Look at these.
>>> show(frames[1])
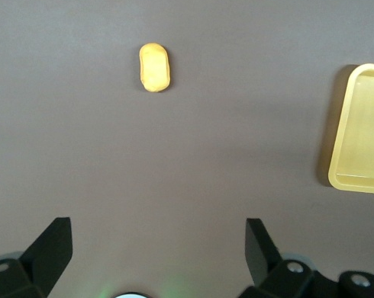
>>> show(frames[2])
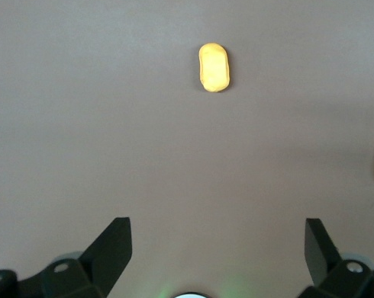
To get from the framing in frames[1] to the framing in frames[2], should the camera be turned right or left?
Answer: Left.
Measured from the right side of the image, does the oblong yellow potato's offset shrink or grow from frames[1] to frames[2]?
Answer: Shrink.
